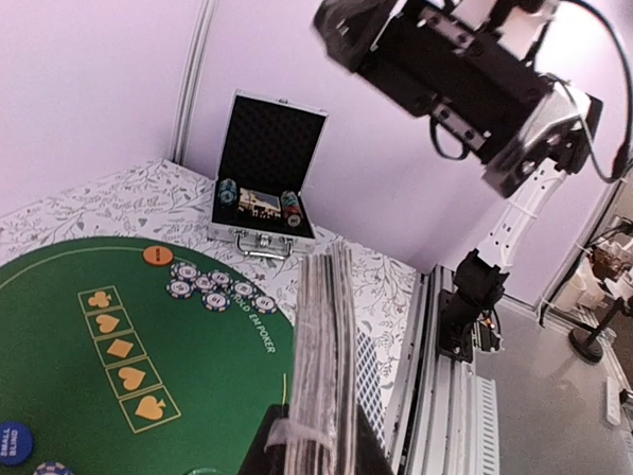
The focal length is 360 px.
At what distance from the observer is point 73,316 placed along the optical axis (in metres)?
0.382

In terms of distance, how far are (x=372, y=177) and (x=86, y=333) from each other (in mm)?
631

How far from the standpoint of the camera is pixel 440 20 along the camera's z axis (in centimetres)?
17.3

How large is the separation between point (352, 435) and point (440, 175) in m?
0.731

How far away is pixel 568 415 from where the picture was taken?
18.71 inches

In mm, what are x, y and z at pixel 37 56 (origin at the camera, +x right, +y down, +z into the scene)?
(-459, -298, 420)

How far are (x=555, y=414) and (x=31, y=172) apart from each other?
101.8 centimetres

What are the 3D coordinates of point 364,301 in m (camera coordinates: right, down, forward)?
(0.083, 0.111, 0.615)

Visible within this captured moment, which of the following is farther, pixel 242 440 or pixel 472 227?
pixel 472 227

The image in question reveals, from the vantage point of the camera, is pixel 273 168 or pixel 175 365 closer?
pixel 175 365

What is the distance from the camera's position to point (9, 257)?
41.2cm

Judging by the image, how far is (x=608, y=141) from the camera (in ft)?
1.845

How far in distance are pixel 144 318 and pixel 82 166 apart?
1.374 ft

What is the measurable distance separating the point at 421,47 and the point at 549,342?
73.9cm

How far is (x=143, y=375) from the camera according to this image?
355mm

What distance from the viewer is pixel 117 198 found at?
651 millimetres

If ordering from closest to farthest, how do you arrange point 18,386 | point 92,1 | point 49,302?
point 18,386 → point 49,302 → point 92,1

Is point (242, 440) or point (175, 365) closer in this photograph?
point (242, 440)

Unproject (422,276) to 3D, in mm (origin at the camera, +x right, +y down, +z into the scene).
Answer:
(236, 86, 779)

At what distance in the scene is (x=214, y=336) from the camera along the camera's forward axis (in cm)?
44.4

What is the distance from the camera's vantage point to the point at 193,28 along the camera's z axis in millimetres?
747

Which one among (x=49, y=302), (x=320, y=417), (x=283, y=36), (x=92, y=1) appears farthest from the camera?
(x=283, y=36)

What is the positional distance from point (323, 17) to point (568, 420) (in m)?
0.681
